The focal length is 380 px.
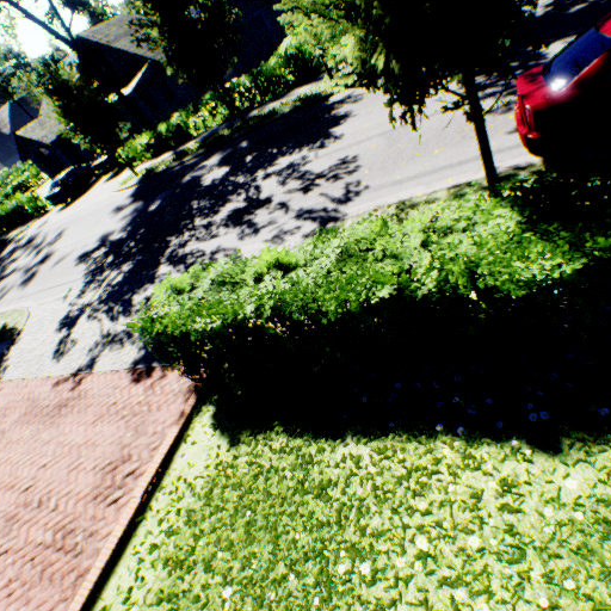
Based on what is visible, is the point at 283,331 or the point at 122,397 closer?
the point at 283,331

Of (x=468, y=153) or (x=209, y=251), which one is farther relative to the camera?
(x=209, y=251)

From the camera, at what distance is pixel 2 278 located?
21264mm

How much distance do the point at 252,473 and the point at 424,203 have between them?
5489mm

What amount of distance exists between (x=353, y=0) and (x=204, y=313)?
13.3ft

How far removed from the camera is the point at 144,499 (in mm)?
5531

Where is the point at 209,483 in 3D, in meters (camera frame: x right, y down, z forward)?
(-1.29, 2.40, 5.24)

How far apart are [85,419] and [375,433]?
20.6 feet

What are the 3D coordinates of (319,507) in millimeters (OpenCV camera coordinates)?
(151, 2150, 4124)

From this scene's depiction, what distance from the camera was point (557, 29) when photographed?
9434mm

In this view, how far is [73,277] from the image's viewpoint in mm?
15083

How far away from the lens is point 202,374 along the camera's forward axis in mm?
6465

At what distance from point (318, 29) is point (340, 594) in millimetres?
6138

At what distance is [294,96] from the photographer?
679 inches

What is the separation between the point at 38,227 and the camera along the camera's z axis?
2692 cm

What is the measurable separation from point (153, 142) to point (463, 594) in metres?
25.4

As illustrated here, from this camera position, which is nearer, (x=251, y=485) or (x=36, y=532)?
(x=251, y=485)

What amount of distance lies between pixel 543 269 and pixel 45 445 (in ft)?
29.7

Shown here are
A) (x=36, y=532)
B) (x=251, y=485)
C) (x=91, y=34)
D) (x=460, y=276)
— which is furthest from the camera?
(x=91, y=34)

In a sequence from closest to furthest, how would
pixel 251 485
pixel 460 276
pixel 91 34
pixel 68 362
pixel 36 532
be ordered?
pixel 460 276 < pixel 251 485 < pixel 36 532 < pixel 68 362 < pixel 91 34

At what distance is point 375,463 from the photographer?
4.24 metres

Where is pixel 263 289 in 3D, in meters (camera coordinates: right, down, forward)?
(-0.57, -0.23, 5.21)

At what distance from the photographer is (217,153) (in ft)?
57.0
